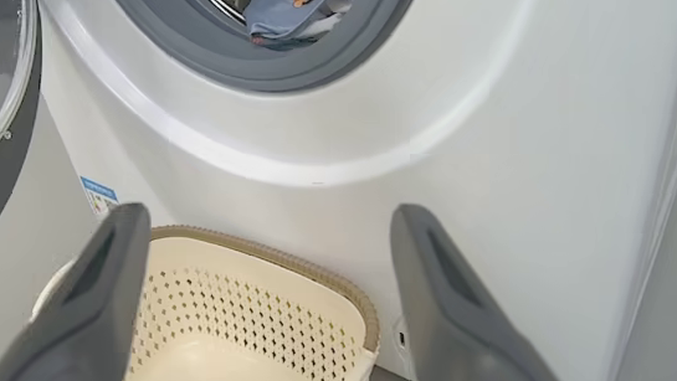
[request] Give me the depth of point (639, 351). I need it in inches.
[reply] About 23.8 in from the camera.
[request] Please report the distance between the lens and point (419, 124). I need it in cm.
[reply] Close to 41.0 cm.
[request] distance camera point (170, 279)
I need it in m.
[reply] Its depth is about 0.617 m.
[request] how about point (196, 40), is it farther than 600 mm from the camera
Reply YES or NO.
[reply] NO.
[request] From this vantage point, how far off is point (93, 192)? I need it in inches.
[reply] 27.7 in, roughly.
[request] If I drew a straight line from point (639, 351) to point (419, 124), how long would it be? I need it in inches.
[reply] I'd say 13.6 in.
